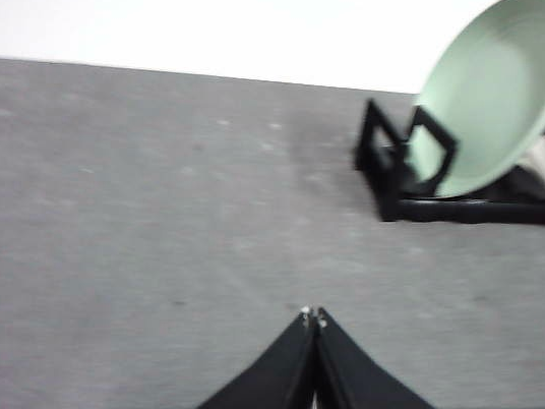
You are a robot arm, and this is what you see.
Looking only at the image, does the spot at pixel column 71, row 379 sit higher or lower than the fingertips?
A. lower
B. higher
A. lower
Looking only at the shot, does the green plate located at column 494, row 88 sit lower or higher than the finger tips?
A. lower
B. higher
B. higher
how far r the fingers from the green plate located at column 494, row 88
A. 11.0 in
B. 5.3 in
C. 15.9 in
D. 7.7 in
C. 15.9 in
